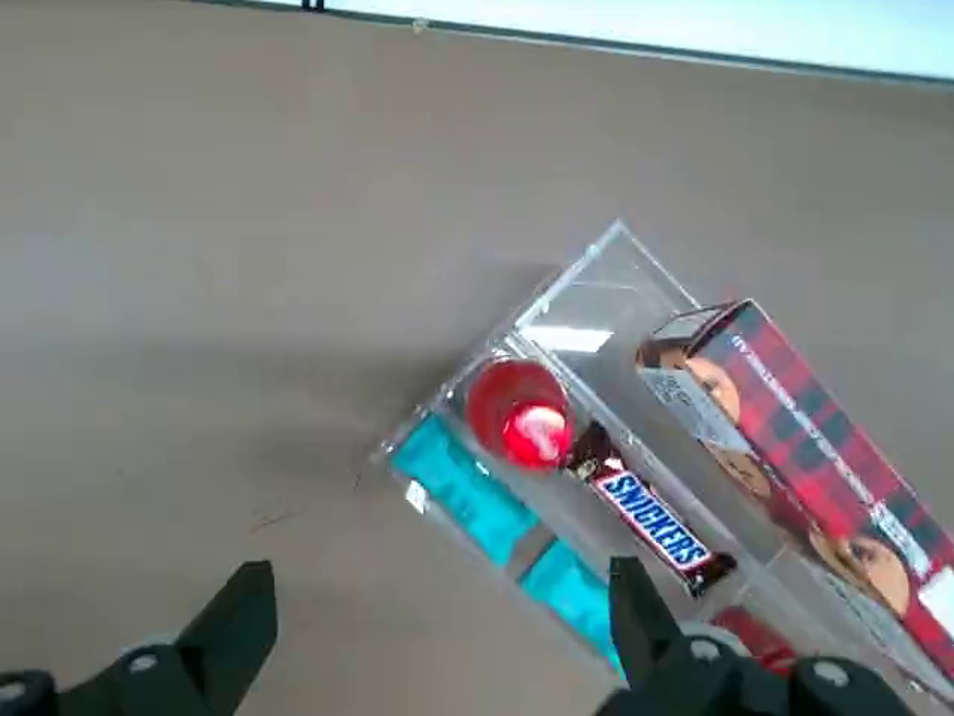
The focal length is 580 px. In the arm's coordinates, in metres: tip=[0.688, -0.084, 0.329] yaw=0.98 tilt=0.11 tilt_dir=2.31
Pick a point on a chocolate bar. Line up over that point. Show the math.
Chocolate bar: at (594, 461)
Where the gripper would land: (460, 426)
Error right in the image ≈ 0.089 m
Error up in the image ≈ -0.016 m
Image right, in the arm's axes = (cos(yaw), sin(yaw)) = (cos(0.98), sin(0.98)) = (0.557, 0.830)
Image up, in the arm's axes = (-sin(yaw), cos(yaw)) = (-0.830, 0.557)
Move = error right × image right + error up × image up = 0.089 × (0.557, 0.830) + (-0.016) × (-0.830, 0.557) = (0.063, 0.065) m
Target = tip + move = (0.688, -0.084) + (0.063, 0.065) = (0.751, -0.019) m
Length of the move = √(0.063² + 0.065²) = 0.091 m
Already lined up (within 0.02 m)? 0.091 ≥ 0.02, so no
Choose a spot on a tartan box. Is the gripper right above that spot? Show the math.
Tartan box: at (780, 436)
Where the gripper would land: (460, 426)
Error right in the image ≈ 0.139 m
Error up in the image ≈ 0.020 m
Image right, in the arm's axes = (cos(yaw), sin(yaw)) = (cos(0.98), sin(0.98)) = (0.557, 0.830)
Image up, in the arm's axes = (-sin(yaw), cos(yaw)) = (-0.830, 0.557)
Move = error right × image right + error up × image up = 0.139 × (0.557, 0.830) + 0.020 × (-0.830, 0.557) = (0.061, 0.127) m
Target = tip + move = (0.688, -0.084) + (0.061, 0.127) = (0.749, 0.043) m
Length of the move = √(0.061² + 0.127²) = 0.141 m
Lined up (within 0.02 m)? 0.141 ≥ 0.02, so no
